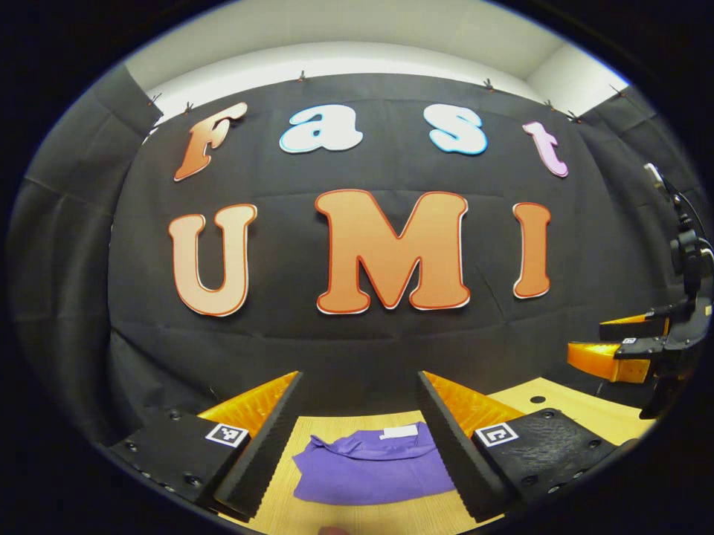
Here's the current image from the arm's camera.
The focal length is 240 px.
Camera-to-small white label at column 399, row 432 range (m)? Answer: In this image, the depth of the small white label at column 399, row 432 is roughly 0.489 meters.
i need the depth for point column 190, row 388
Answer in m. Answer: Point column 190, row 388 lies at roughly 0.560 meters from the camera.
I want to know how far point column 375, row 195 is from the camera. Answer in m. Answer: Point column 375, row 195 appears at a camera distance of 0.545 meters.
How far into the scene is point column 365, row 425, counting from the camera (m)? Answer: Point column 365, row 425 appears at a camera distance of 0.548 meters.
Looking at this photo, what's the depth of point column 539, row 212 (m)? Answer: Point column 539, row 212 lies at roughly 0.544 meters from the camera.
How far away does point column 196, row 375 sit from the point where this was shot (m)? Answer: The camera sees point column 196, row 375 at a depth of 0.554 meters.
